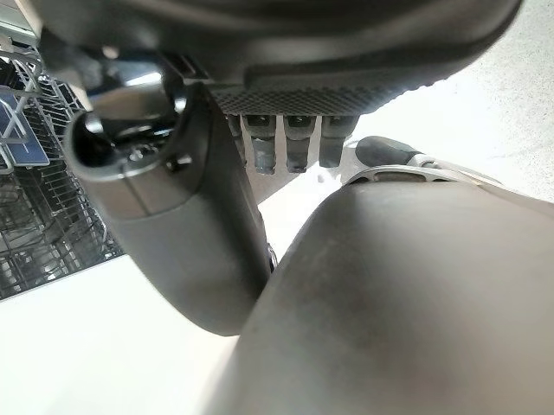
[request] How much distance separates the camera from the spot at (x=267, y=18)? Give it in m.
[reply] Around 0.042 m.
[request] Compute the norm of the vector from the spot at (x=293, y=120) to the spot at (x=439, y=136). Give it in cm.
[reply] Around 56.5 cm.
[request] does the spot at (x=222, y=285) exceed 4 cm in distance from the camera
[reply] Yes.
